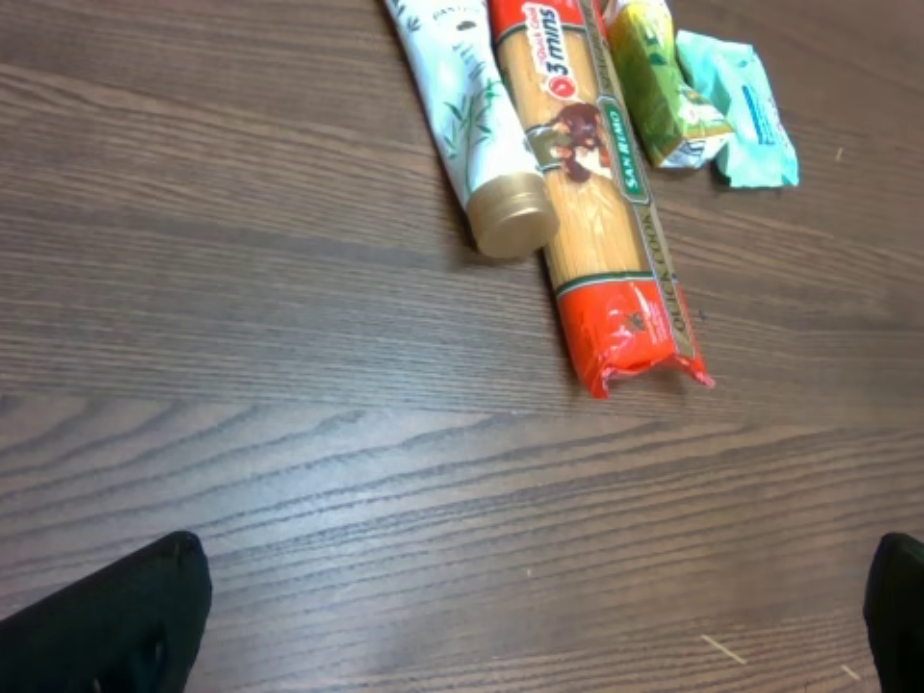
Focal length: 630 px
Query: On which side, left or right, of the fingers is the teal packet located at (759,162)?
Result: Pretty sure it's right.
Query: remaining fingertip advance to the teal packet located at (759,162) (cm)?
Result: 41.0cm more.
